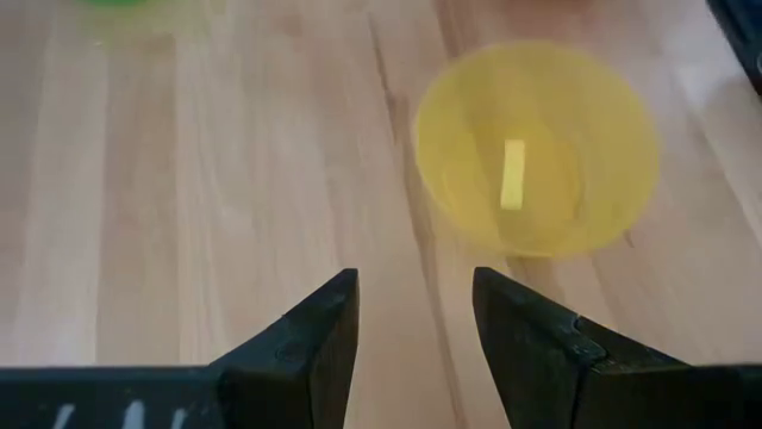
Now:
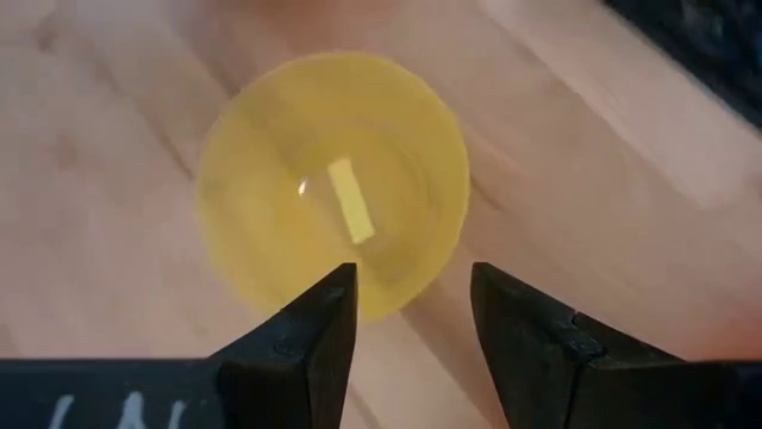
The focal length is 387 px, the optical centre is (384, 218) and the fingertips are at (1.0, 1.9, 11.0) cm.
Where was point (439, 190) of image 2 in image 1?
[593, 200]
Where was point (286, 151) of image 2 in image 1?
[475, 119]
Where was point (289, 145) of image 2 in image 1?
[479, 115]
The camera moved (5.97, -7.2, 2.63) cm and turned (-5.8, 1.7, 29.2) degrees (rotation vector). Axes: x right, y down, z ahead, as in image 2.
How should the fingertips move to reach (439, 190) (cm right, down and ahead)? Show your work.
Same point in image 1: (593, 200)
Lens distortion: small
Corrected for the turn = (593, 200) rotated by (5.8, -1.7, -29.2) degrees = (538, 64)
Parallax in y = 64 − 190 = -126 px
Pixels from centre = 64 − 218 = -154 px
Depth = (focal length × move down − pixels from centre × move ahead) ÷ parallax = (387 × (-7.2) − (-154) × 2.63) ÷ (-126) = (-2786.4 − (-405.02)) ÷ (-126) = -2381.38 ÷ (-126) = 18.9 cm
Right of the camera = (x − centre x) × depth ÷ focal length = (439 − 384) × 18.9 ÷ 387 = 2.7 cm
Down from the camera = (y − centre y) × depth ÷ focal length = (190 − 218) × 18.9 ÷ 387 = -1.4 cm
From the fingertips = (right, down, depth) − fingertips = (2.7, -1.4, 18.9) − (1.0, 1.9, 11.0) = (1.7, -3.3, 7.9) cm
Between the fingers? no
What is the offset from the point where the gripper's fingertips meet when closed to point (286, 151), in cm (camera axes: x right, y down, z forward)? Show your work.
Same point in image 1: (475, 119)
Lens distortion: small
Corrected for the turn = (475, 119) rotated by (5.8, -1.7, -29.2) degrees = (395, 48)
Parallax in x = 395 − 286 = 109 px
Pixels from centre = 395 − 384 = 11 px
Depth = (focal length × move right − pixels from centre × move ahead) ÷ parallax = (387 × 5.97 − 11 × 2.63) ÷ 109 = (2310.39 − 28.93) ÷ 109 = 2281.46 ÷ 109 = 20.9 cm
Right of the camera = (x − centre x) × depth ÷ focal length = (286 − 384) × 20.9 ÷ 387 = -5.3 cm
Down from the camera = (y − centre y) × depth ÷ focal length = (151 − 218) × 20.9 ÷ 387 = -3.6 cm
From the fingertips = (right, down, depth) − fingertips = (-5.3, -3.6, 20.9) − (1.0, 1.9, 11.0) = (-6.3, -5.5, 9.9) cm
Between the fingers? no
